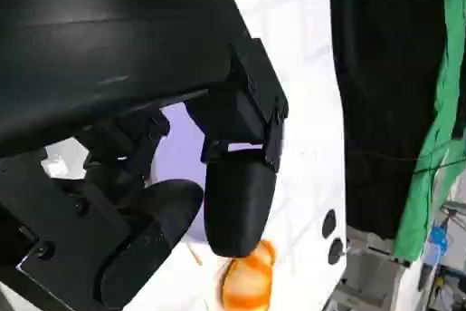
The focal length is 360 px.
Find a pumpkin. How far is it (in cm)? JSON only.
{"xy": [247, 286], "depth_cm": 41.0}
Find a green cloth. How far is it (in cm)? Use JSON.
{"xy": [444, 95], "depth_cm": 83.0}
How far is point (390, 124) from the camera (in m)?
0.89
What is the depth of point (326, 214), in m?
0.65
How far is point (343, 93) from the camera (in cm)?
92.2
